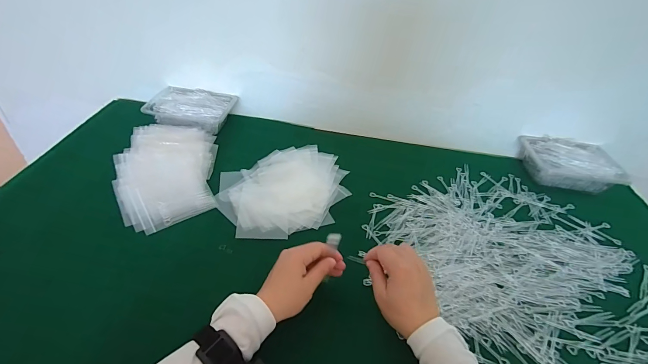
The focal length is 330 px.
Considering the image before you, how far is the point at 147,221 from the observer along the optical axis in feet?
1.658

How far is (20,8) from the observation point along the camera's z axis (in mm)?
739

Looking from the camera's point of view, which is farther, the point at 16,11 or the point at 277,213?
the point at 16,11

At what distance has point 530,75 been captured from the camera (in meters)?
0.701

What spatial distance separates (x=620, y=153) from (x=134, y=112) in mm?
1113

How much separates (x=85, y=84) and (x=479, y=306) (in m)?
1.166

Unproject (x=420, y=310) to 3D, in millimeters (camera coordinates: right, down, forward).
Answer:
(108, 145, 376)

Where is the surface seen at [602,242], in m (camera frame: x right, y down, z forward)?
(0.487, 0.106, 0.596)

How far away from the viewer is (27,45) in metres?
0.802

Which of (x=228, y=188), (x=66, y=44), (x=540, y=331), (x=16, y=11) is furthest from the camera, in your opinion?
(x=66, y=44)

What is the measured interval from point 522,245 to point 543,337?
0.512ft

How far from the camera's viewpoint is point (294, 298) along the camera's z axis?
395 millimetres

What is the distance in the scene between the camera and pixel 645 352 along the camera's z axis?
1.484 ft

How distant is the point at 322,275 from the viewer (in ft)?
1.376

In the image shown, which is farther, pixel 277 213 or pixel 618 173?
pixel 618 173

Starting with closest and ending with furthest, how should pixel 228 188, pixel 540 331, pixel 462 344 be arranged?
pixel 462 344
pixel 540 331
pixel 228 188

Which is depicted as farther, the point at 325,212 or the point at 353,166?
the point at 353,166

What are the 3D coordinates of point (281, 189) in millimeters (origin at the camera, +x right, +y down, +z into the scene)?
(-78, 14, 589)

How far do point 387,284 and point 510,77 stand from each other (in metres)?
0.560

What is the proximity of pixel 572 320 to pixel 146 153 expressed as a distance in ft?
2.313

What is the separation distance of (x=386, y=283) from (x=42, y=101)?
3.535ft

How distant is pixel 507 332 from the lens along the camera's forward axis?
0.448 m

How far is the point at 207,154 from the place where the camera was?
0.609 meters
